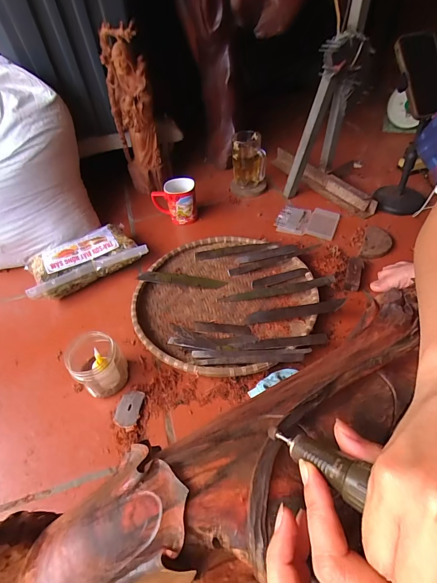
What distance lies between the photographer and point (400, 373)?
0.259 m

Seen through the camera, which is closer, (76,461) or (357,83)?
(76,461)

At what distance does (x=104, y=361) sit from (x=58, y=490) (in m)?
0.175

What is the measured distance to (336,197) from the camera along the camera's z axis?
32.14 inches

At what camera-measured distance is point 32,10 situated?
0.714 meters

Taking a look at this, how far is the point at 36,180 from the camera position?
2.284 feet

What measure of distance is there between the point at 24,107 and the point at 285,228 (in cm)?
64.8

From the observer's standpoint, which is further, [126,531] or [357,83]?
[357,83]

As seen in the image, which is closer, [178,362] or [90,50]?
[178,362]

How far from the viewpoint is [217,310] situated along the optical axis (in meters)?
0.609

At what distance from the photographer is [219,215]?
828 mm

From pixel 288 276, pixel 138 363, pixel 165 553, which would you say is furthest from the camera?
pixel 288 276

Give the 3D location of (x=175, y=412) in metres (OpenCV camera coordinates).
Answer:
(-0.064, 0.181, 0.485)

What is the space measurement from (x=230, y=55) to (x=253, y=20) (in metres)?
0.142

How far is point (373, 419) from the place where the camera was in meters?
0.231

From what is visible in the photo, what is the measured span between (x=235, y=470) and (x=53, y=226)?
696mm

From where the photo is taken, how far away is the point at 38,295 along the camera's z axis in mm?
630

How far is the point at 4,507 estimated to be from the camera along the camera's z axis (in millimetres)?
421

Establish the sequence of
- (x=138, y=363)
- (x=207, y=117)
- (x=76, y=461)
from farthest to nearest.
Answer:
(x=207, y=117), (x=138, y=363), (x=76, y=461)

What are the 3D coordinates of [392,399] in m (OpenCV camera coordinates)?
(0.130, 0.080, 0.242)

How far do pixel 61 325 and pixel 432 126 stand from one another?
69.6 cm

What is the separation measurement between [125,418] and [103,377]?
70 mm

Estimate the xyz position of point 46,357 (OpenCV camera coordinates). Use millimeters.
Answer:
(-306, 118, 577)
